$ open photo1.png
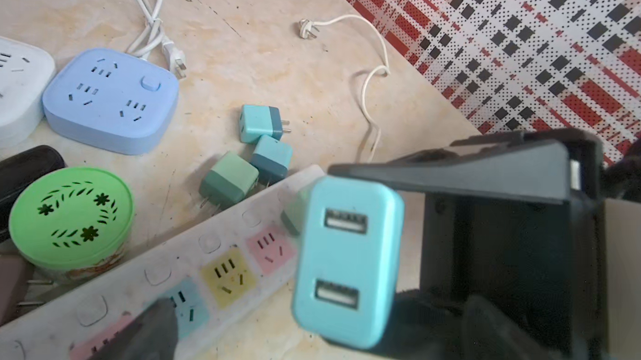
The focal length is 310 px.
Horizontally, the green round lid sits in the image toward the left.
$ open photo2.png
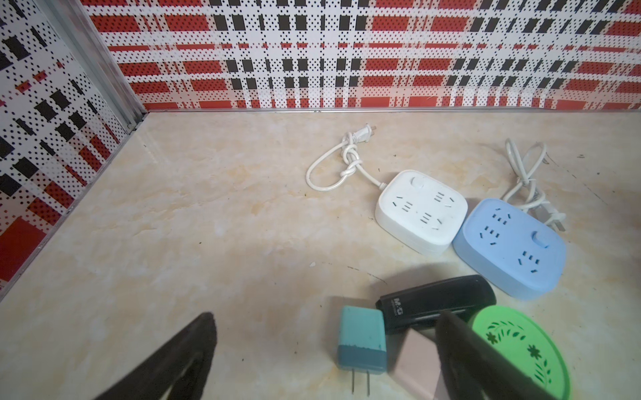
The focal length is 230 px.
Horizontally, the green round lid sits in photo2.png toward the right.
